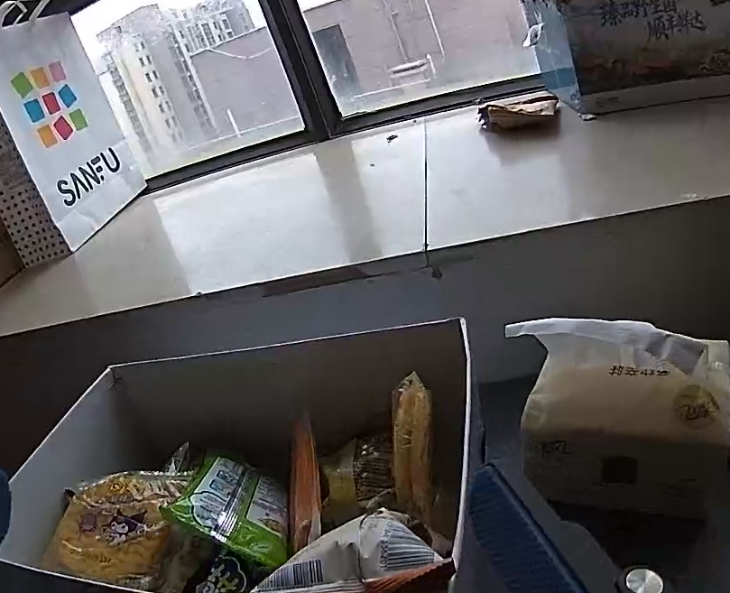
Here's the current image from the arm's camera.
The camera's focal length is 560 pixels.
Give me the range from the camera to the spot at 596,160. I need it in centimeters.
51.0 cm.
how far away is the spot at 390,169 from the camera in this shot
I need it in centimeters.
66.9 cm.
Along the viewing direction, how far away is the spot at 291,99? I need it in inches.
37.8 in.
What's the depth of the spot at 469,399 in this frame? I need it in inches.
11.0 in.
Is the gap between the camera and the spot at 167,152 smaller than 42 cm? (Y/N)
N.
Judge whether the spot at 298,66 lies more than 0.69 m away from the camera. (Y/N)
Y.
